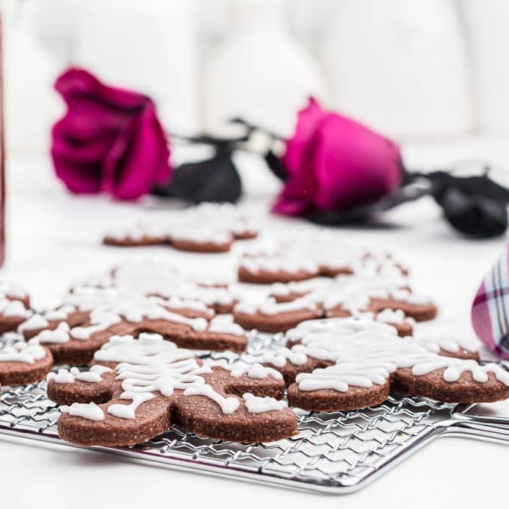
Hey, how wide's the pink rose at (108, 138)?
About 6.7 cm.

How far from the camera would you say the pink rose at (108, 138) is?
About 85.2 cm.

